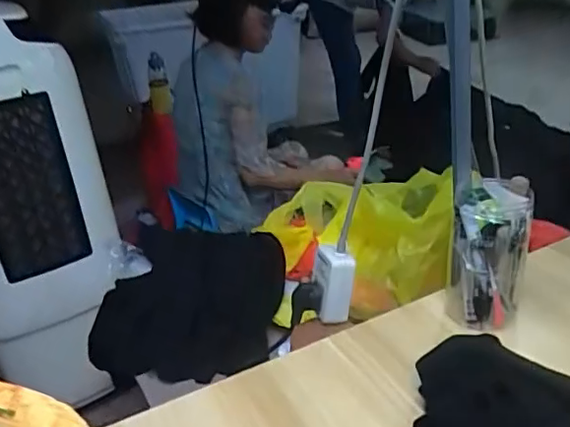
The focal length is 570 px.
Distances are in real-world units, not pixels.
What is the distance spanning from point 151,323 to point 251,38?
1020 mm

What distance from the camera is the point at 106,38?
258.6 cm

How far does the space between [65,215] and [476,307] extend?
931mm

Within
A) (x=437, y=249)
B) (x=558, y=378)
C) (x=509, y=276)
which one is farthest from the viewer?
(x=437, y=249)

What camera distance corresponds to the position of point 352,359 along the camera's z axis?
0.600m

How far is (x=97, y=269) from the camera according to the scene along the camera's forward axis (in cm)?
127.2

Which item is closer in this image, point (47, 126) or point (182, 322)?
point (182, 322)

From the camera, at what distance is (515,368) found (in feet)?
1.520

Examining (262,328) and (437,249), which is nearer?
(437,249)

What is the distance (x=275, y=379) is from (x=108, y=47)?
229.7 cm

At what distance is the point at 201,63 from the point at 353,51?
4.458ft

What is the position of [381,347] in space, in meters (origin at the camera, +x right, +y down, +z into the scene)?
(0.105, 0.146, 0.609)

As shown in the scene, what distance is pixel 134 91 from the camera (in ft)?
7.582

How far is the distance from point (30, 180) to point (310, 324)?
75.1 cm

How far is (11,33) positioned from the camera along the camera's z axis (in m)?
1.111

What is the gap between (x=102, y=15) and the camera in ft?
8.793

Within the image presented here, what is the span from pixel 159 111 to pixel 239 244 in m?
1.326

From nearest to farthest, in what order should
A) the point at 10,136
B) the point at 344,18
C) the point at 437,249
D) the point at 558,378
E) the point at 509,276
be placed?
the point at 558,378 < the point at 509,276 < the point at 437,249 < the point at 10,136 < the point at 344,18

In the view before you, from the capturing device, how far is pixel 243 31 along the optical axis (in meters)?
1.723

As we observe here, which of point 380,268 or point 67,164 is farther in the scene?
point 67,164

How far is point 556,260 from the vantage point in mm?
732

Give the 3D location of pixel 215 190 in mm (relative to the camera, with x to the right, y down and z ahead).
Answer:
(-204, -68, 1668)

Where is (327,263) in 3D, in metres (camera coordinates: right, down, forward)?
(0.052, 0.061, 0.695)
